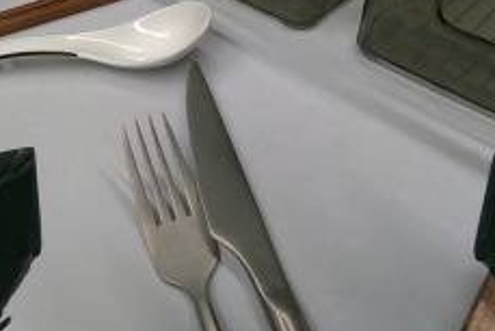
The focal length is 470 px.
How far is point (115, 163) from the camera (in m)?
0.195
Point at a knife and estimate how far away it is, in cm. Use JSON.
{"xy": [234, 210], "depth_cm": 17.1}
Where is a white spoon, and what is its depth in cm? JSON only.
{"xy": [143, 44], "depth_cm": 22.7}
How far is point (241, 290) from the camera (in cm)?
15.4
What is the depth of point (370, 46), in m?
0.221
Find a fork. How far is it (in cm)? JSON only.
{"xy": [182, 245], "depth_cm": 16.5}
